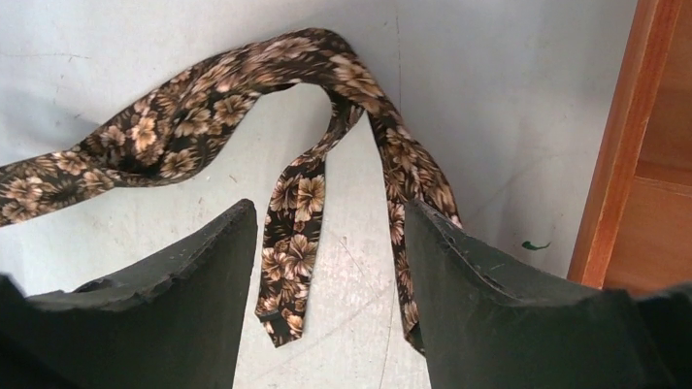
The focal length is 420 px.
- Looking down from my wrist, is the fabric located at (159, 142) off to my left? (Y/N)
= Y
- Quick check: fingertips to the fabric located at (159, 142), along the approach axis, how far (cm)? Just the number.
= 11.6
